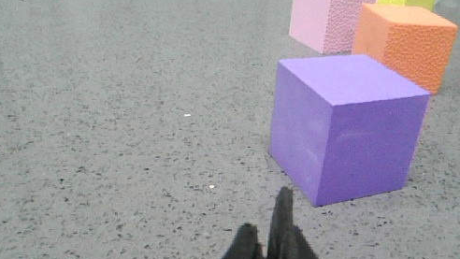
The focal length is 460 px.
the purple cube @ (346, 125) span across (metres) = 0.082
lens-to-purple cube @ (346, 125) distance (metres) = 0.220
